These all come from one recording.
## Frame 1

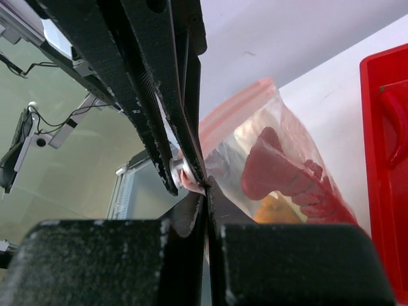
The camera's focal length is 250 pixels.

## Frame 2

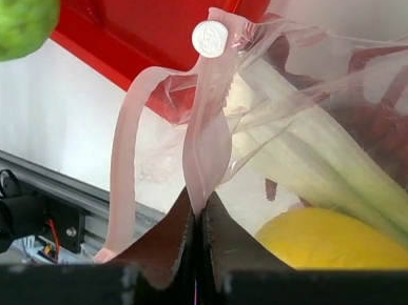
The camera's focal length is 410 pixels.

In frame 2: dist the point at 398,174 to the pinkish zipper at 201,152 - 10 in
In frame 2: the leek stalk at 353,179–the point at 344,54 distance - 5 in
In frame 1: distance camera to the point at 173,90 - 4 in
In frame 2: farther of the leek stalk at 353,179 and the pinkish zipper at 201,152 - The leek stalk
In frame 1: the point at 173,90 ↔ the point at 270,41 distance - 26 in
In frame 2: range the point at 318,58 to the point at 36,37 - 10 in
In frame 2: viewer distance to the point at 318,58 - 15 in
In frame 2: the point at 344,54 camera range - 15 in
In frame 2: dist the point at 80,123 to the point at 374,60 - 16 in
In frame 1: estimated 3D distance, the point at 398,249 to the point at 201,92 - 25 in
